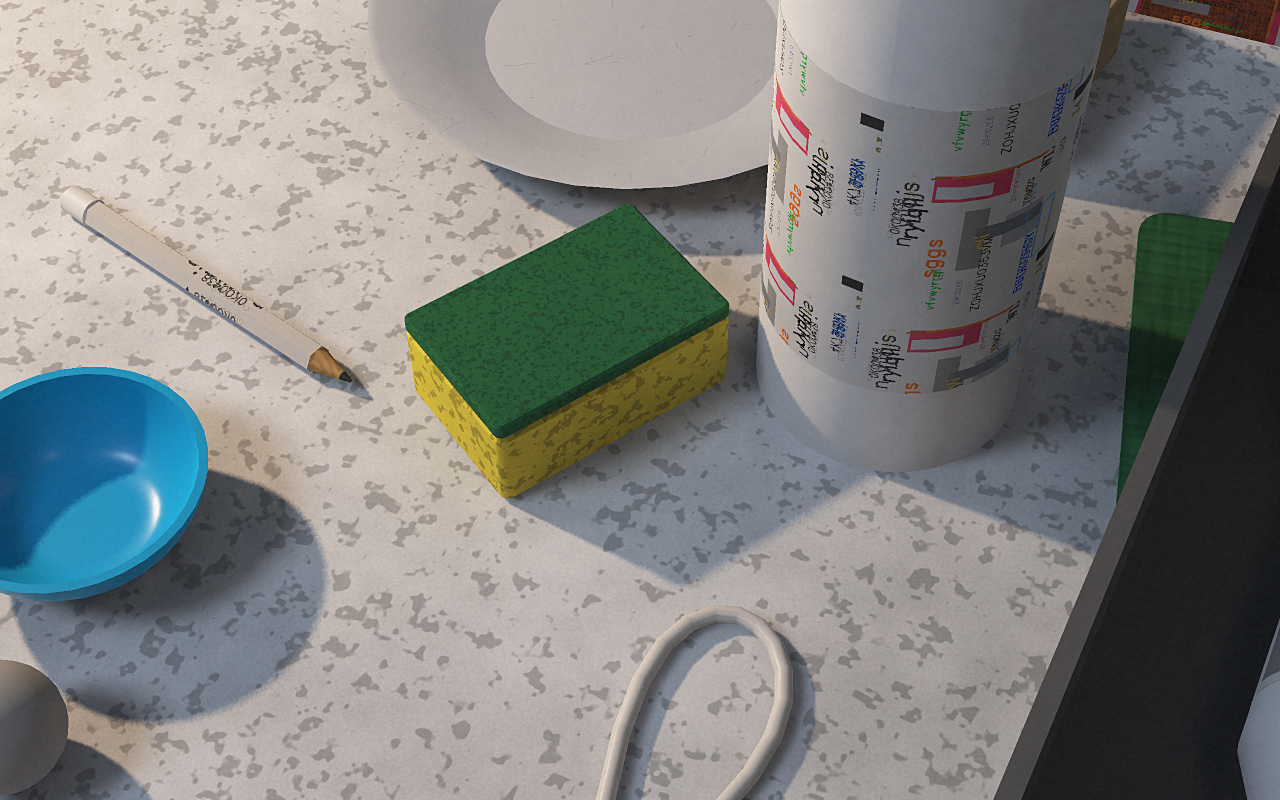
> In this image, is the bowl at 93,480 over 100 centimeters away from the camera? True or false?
False
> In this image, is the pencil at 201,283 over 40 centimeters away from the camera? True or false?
True
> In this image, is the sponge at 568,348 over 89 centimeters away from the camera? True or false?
False
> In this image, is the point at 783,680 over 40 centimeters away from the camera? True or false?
True
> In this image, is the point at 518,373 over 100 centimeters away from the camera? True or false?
False
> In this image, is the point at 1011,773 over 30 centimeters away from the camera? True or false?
True
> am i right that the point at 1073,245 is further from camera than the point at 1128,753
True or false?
True
